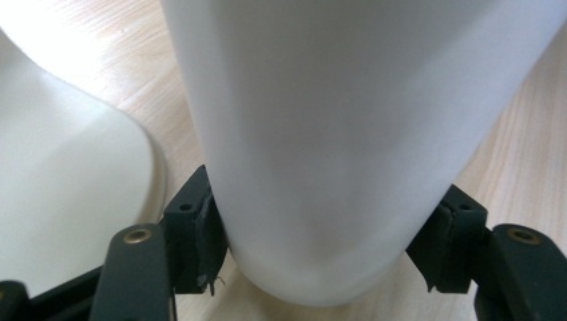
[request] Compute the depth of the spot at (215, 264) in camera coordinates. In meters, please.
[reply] 0.079 meters
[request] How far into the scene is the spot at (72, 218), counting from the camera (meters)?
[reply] 0.112 meters
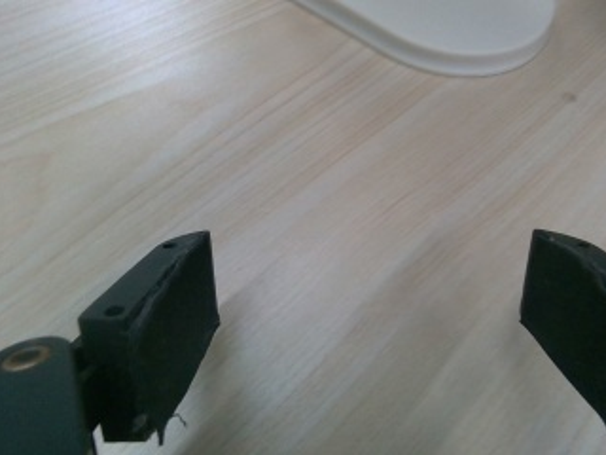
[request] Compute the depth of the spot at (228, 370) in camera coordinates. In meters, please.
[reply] 0.113 meters
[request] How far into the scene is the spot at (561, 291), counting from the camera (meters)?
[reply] 0.080 meters
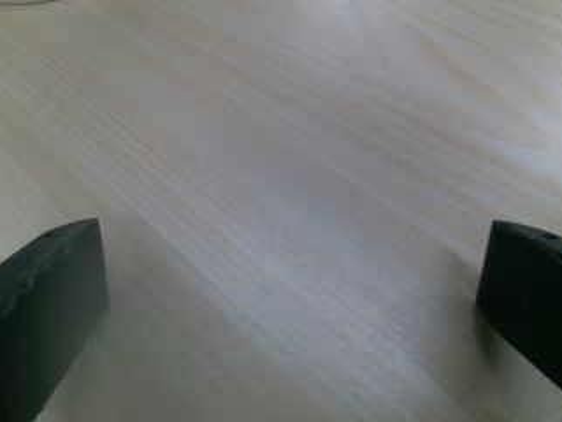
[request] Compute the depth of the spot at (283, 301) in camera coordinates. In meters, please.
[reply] 0.099 meters
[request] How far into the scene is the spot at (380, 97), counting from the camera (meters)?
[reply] 0.131 meters
